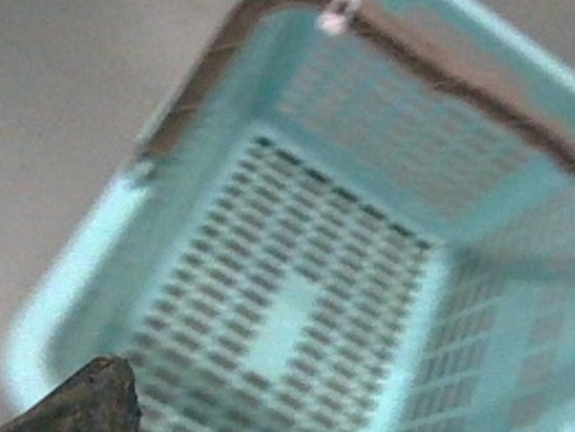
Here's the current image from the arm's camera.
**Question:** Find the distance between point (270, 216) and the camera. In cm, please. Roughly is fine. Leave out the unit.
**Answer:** 69

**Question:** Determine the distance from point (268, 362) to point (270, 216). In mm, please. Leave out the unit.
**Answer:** 114

